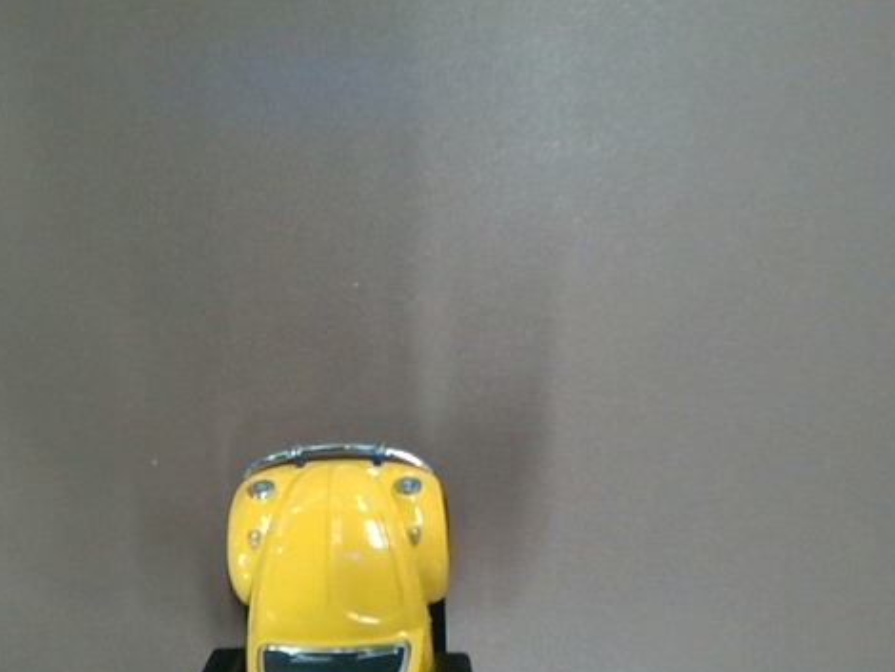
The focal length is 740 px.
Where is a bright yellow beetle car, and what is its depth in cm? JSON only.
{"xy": [336, 526], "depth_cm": 14.1}
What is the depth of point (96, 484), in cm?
16.8
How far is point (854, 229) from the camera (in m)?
0.166
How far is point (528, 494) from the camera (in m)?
0.170
